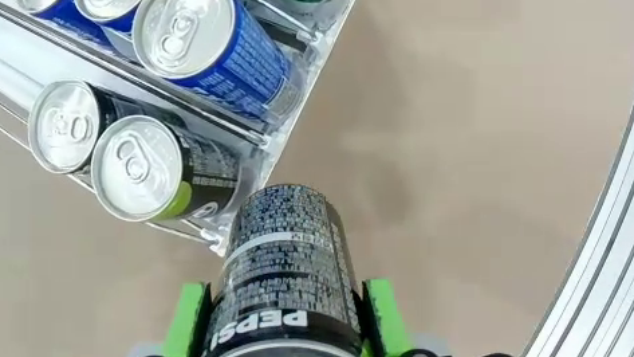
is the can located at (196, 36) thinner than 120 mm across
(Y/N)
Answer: Y
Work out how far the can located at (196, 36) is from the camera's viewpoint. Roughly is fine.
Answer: about 0.21 m
